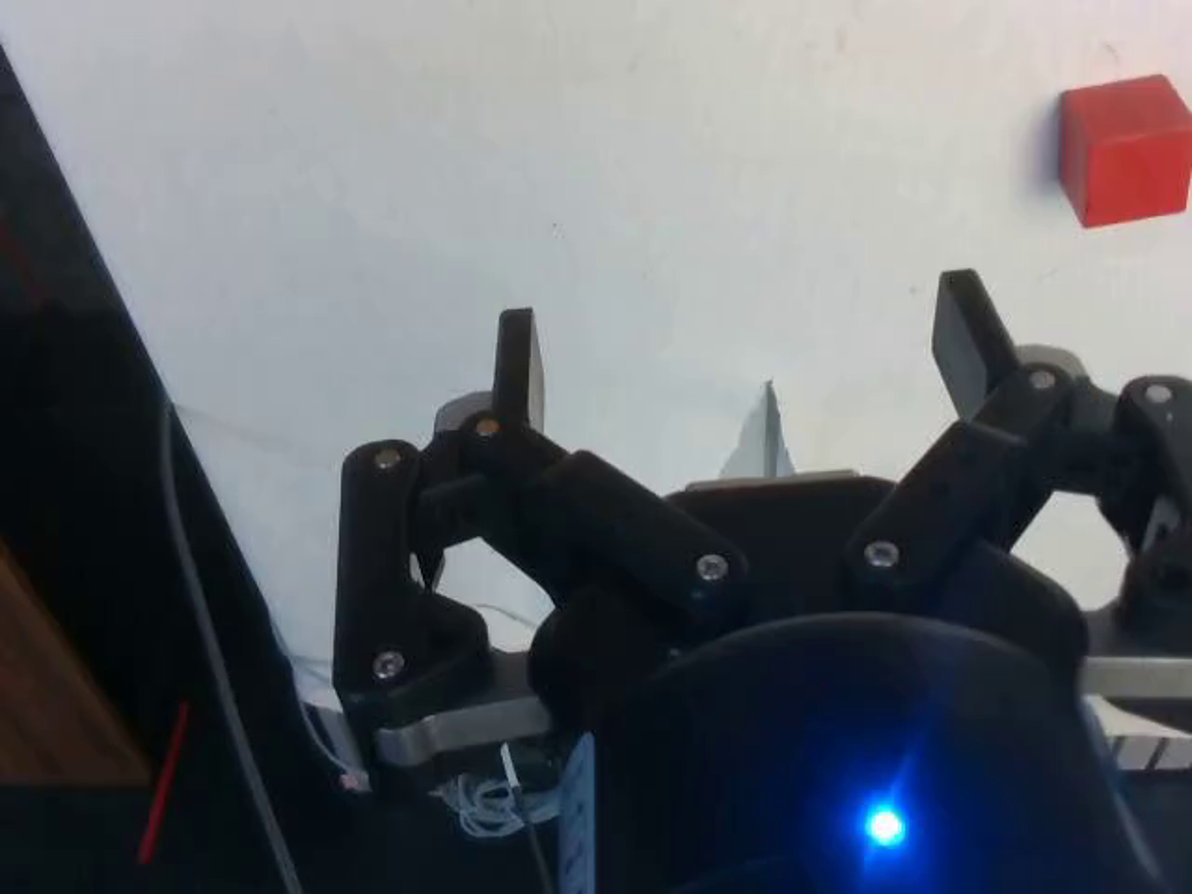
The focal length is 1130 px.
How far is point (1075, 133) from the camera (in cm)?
55.1
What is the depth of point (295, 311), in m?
0.669
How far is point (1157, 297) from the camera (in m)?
0.653
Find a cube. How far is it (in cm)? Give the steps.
Position in the image: (1127, 151)
Opposite edges: (1109, 82), (1133, 219)
Size in pixels = √((1133 − 1109)² + (219 − 82)²) = 139 px
Physical size ≈ 6.7 cm
Distance from the camera = focal length × physical size / size in pixels = 1130 × 6.7 / 139 = 54.5 cm
